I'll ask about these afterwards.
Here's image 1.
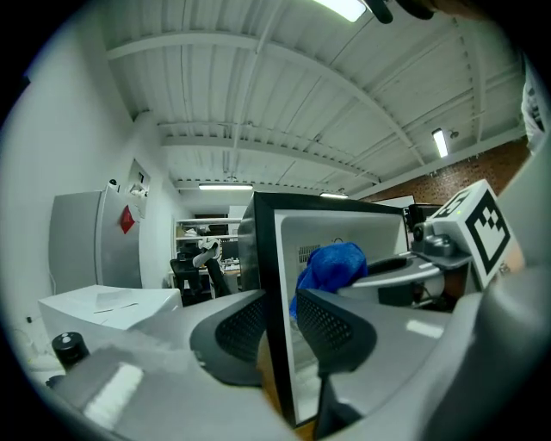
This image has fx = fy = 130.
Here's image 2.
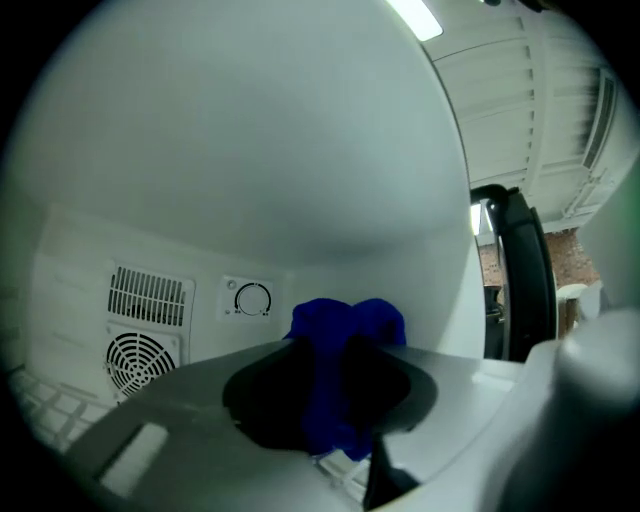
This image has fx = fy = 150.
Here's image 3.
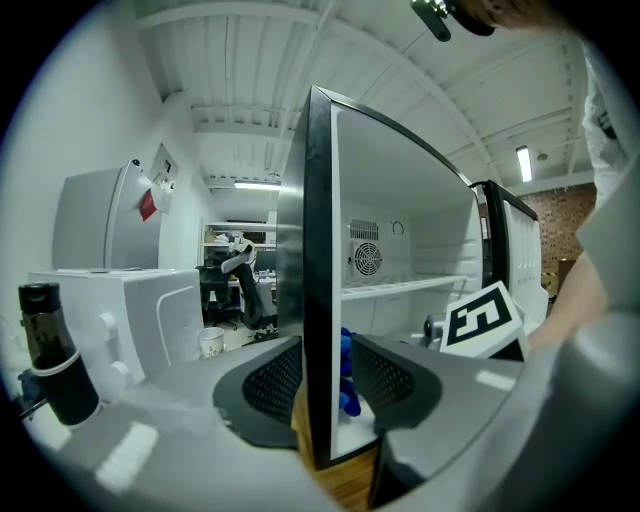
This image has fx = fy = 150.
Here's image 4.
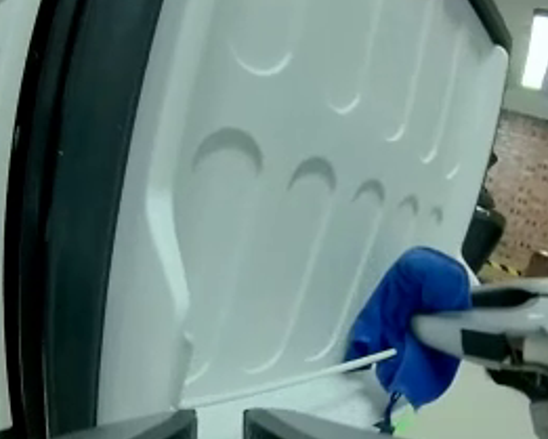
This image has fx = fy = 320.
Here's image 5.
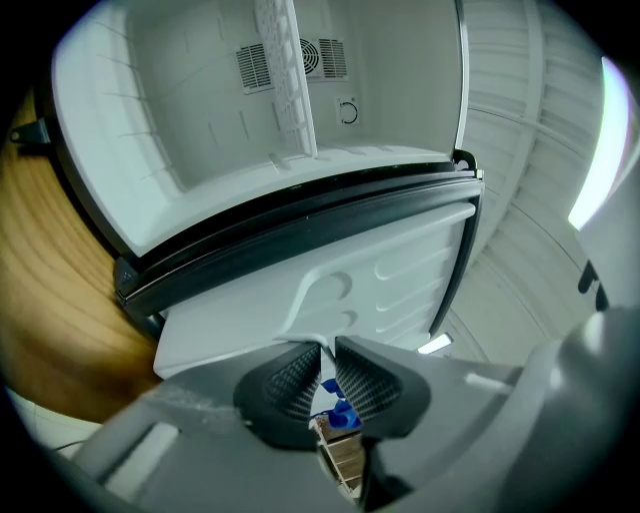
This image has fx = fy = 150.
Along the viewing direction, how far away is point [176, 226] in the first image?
Approximately 2.75 metres.
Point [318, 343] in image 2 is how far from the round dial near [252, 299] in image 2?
approx 0.11 metres
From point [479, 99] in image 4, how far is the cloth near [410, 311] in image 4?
Close to 0.23 metres.
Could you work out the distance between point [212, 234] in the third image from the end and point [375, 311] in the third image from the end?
Looks like 3.56 metres.
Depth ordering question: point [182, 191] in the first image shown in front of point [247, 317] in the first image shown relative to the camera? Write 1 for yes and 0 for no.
0
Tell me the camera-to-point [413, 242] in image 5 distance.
0.16 metres or so.
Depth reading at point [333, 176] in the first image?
Roughly 3.36 metres from the viewpoint.
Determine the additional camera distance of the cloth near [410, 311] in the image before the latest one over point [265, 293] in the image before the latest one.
0.05 metres farther.
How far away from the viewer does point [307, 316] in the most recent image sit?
Somewhere near 0.16 metres.
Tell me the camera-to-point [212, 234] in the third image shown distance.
Close to 2.77 metres.
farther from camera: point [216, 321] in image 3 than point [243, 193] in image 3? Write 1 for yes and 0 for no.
0
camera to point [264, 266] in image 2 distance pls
Looks like 0.18 metres.
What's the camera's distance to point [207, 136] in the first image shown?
Roughly 1.76 metres.
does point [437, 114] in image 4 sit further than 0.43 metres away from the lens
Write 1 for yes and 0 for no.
0
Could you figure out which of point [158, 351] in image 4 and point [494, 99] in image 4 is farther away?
Point [494, 99] in image 4 sits farther back.
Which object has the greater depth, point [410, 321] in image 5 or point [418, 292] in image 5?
Point [410, 321] in image 5 lies farther out.
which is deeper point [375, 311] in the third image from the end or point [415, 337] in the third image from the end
Point [375, 311] in the third image from the end lies farther out.
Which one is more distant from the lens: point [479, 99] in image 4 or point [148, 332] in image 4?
Point [479, 99] in image 4 is the more distant one.
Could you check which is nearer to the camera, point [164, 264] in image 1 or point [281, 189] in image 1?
Pretty sure it's point [164, 264] in image 1.
